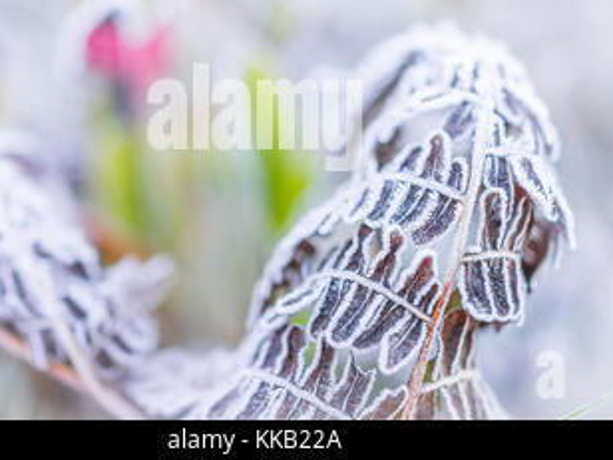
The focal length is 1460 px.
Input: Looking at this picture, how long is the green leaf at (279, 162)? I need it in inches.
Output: 2
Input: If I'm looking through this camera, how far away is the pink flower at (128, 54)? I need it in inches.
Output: 17
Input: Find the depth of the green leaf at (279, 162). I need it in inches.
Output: 17
